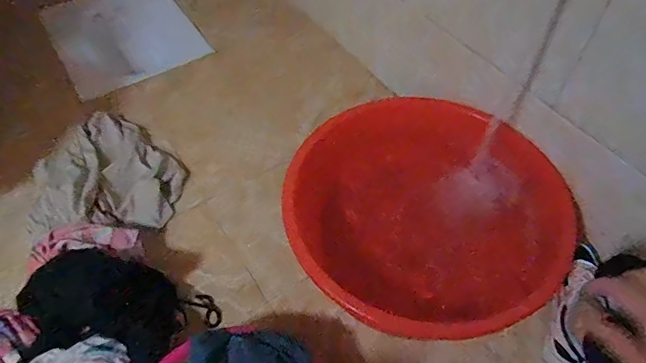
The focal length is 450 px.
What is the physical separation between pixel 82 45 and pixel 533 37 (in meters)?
1.470

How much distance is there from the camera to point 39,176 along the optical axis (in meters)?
1.052

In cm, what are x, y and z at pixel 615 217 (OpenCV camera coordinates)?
(54.6, 6.8, 83.1)

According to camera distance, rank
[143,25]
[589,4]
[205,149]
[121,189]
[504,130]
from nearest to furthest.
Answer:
1. [589,4]
2. [504,130]
3. [121,189]
4. [205,149]
5. [143,25]

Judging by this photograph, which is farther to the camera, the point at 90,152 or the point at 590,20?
the point at 90,152

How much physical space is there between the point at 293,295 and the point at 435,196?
35.3 centimetres

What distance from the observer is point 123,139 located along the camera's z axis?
113.7cm

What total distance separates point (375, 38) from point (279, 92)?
0.313m

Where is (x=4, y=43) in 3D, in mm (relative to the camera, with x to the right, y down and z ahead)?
(-847, -368, 1184)

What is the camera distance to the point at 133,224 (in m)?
0.959

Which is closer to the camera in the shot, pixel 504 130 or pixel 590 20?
pixel 590 20

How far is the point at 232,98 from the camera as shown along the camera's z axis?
1284mm

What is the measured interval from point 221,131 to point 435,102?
0.592 meters

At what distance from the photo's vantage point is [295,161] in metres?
0.900

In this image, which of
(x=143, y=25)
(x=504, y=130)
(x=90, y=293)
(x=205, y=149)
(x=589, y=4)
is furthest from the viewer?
(x=143, y=25)

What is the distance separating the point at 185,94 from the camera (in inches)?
49.78

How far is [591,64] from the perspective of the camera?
762mm

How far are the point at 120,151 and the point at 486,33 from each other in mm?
888

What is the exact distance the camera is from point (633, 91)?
0.736 meters

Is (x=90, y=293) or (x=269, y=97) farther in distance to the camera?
(x=269, y=97)

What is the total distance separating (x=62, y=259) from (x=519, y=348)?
0.863 m

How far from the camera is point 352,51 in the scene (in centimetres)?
136.0

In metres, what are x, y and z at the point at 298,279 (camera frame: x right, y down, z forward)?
(-0.051, 0.202, 0.915)
